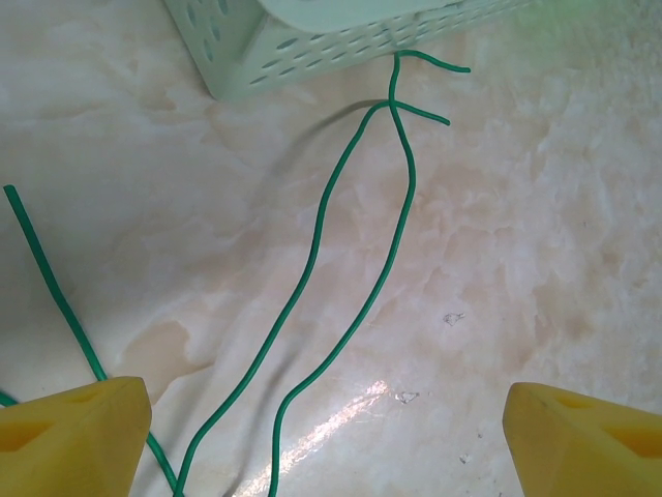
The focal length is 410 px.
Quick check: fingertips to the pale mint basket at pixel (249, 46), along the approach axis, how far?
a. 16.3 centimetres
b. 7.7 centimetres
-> b.
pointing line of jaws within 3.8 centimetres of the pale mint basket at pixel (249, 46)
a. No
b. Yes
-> a.
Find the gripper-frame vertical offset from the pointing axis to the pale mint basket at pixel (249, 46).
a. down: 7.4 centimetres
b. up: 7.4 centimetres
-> b.
